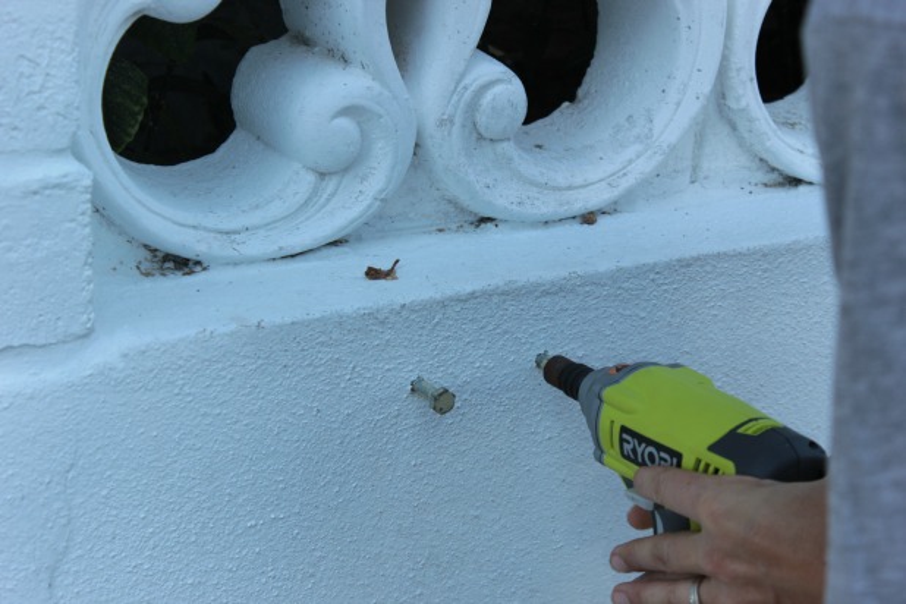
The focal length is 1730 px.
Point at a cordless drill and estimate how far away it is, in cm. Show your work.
Pixel: (679, 427)
Endpoints: (535, 362), (823, 474)
Span in the image = sqrt((823 - 535)**2 + (474 - 362)**2) = 309 px
Physical span ~ 21.0 cm
Distance from the camera = focal length * physical span / span in the image = 1730 * 21.0 / 309 = 117.6 cm
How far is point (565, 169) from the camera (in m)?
1.36
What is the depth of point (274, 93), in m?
1.25
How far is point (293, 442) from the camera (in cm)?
122.8
